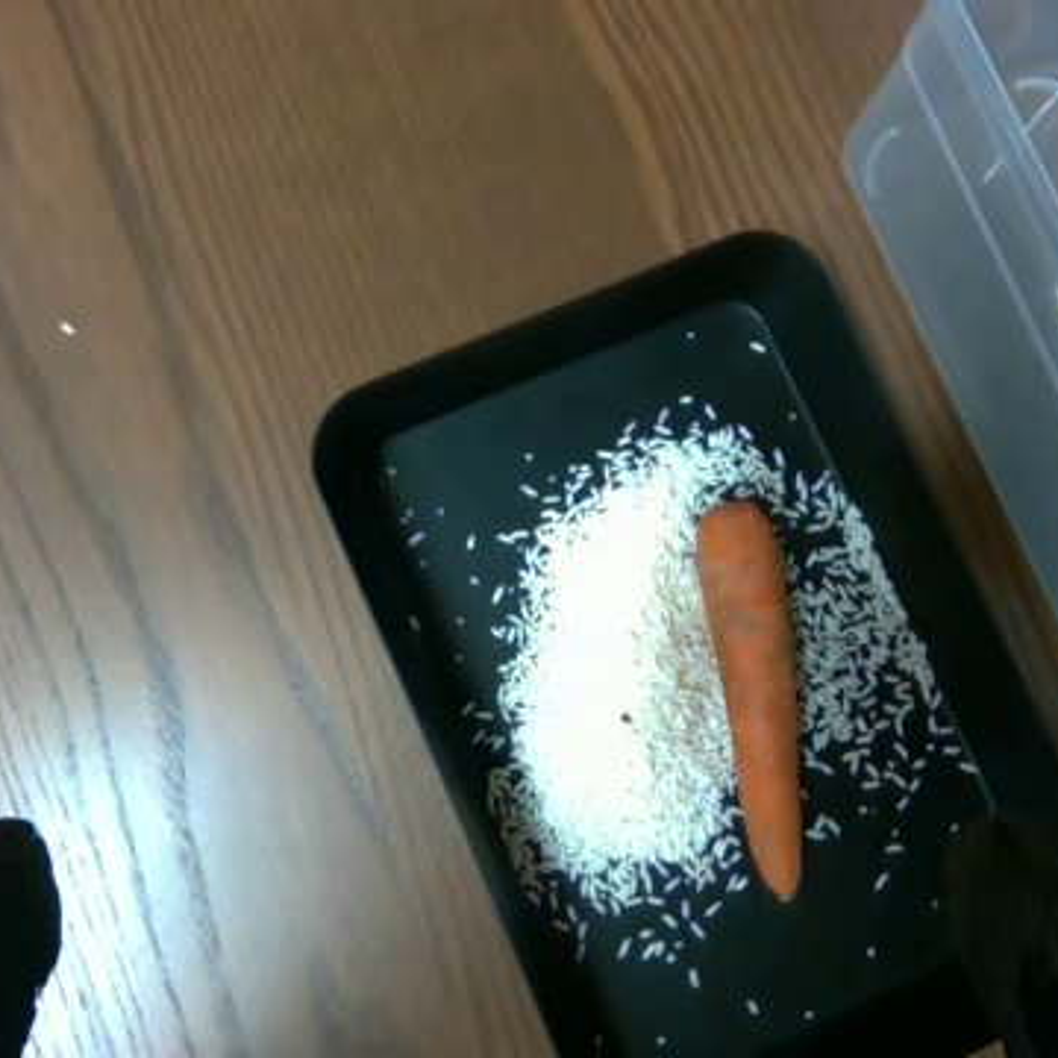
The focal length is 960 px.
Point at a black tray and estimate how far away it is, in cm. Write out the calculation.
Location: (501, 412)
Endpoints: (457, 808), (971, 588)
Apparent size = √((971 − 457)² + (808 − 588)²) = 559 px
True size ≈ 20.0 cm
Distance = focal length × true size / apparent size = 960 × 20.0 / 559 = 34.3 cm
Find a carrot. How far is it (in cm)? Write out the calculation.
Location: (742, 562)
Endpoints: (730, 502), (795, 891)
Apparent size = √((795 − 730)² + (891 − 502)²) = 394 px
True size ≈ 13.7 cm
Distance = focal length × true size / apparent size = 960 × 13.7 / 394 = 33.4 cm
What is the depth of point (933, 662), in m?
0.349
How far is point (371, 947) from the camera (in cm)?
33.0
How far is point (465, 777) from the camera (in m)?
0.335
